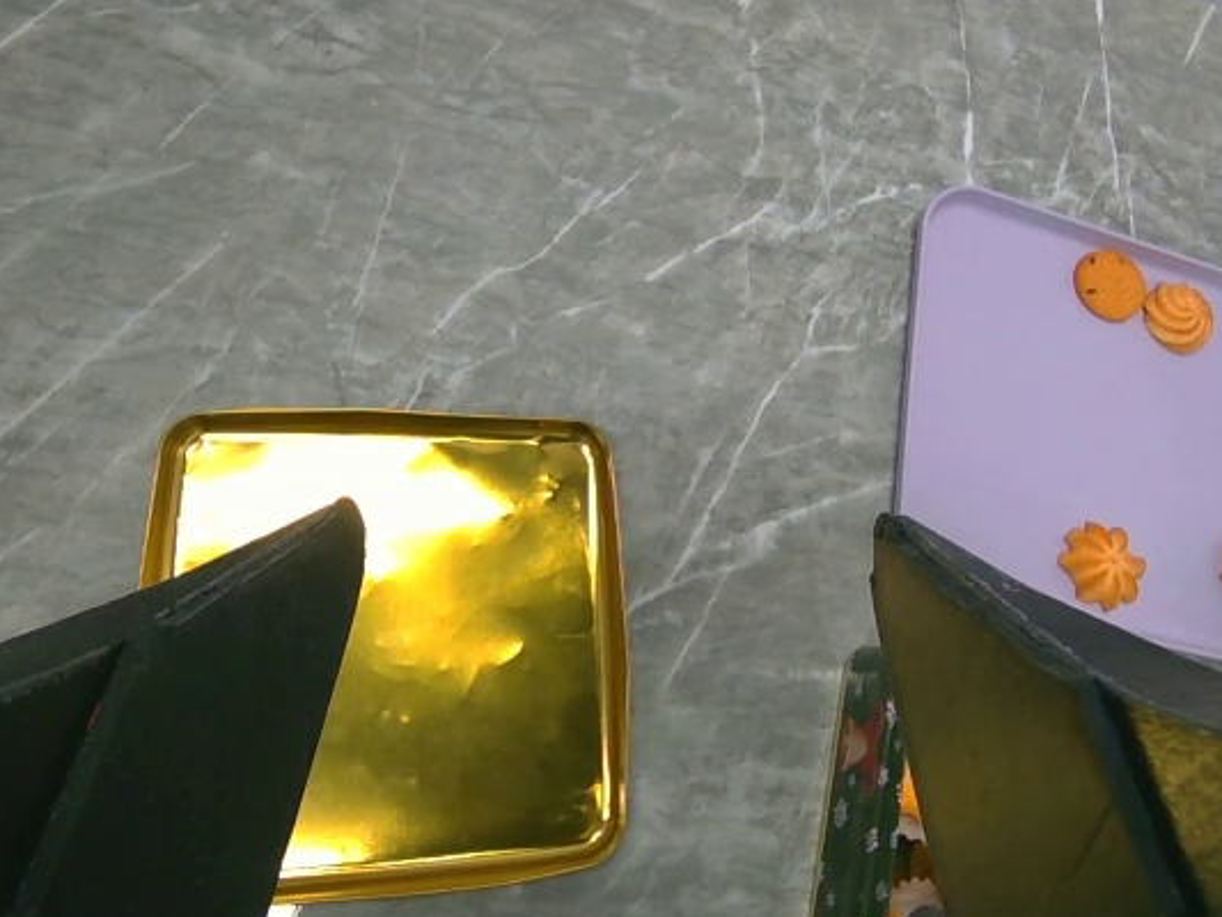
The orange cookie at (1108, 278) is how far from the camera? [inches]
19 in.

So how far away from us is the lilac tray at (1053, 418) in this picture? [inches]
Its depth is about 18 in.

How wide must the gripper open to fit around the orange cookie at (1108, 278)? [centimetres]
About 4 cm.

